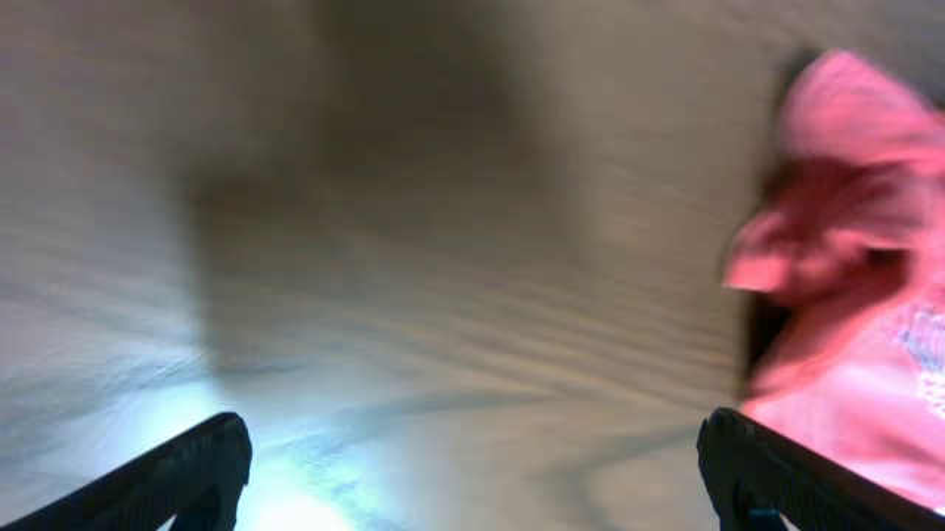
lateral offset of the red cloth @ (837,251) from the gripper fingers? 16.7 centimeters to the right
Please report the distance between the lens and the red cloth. 21.8 centimeters
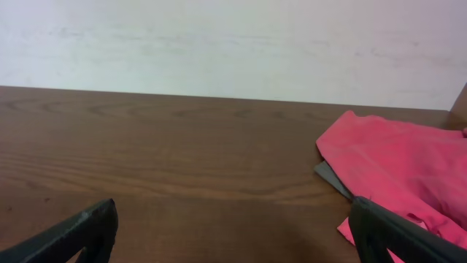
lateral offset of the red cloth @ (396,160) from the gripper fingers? 26.4 centimeters to the right
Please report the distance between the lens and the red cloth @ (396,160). 37.8 centimeters
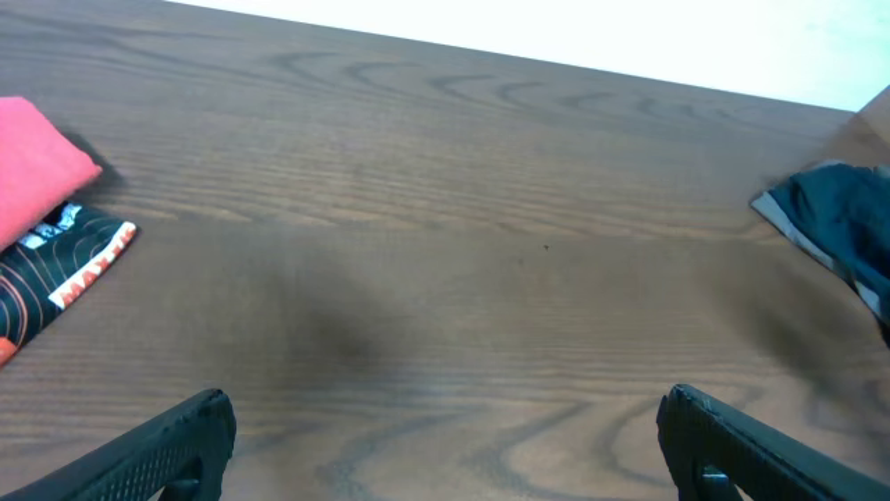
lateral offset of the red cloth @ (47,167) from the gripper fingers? 28.5 centimeters to the left
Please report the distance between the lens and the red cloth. 31.8 centimeters
